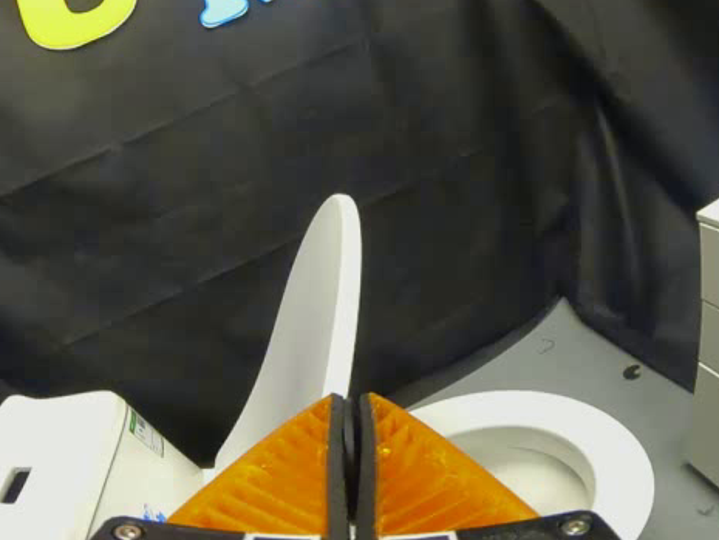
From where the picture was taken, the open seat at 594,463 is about 0.400 m away.
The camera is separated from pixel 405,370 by 1.281 m.
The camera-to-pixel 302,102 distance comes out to 1.067 m.
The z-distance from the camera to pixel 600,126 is 1.086 m.
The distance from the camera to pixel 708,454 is 0.588 m.
